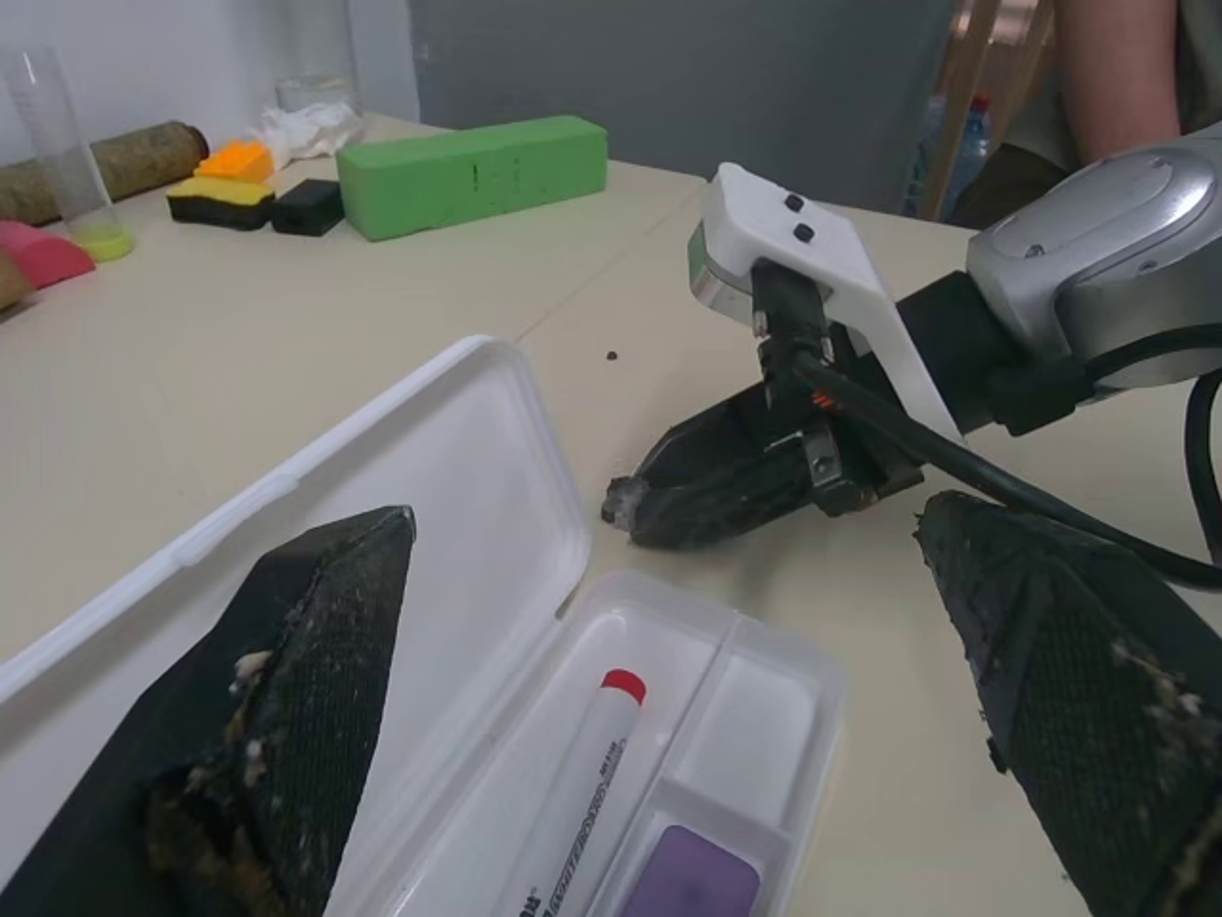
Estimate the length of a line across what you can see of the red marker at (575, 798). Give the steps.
Physical span ~ 1.4 cm
Edge pixels: (553, 789), (599, 809)
Span in pixels = sqrt((599 - 553)**2 + (809 - 789)**2) = 50 px
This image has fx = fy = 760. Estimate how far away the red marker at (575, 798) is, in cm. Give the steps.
Distance from the camera = focal length * physical span / span in pixels = 760 * 1.4 / 50 = 21.3 cm
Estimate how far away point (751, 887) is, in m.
0.178
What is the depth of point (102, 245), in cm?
50.6
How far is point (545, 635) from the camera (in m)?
0.239
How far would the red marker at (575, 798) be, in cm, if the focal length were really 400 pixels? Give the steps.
Distance from the camera = focal length * physical span / span in pixels = 400 * 1.4 / 50 = 11.2 cm
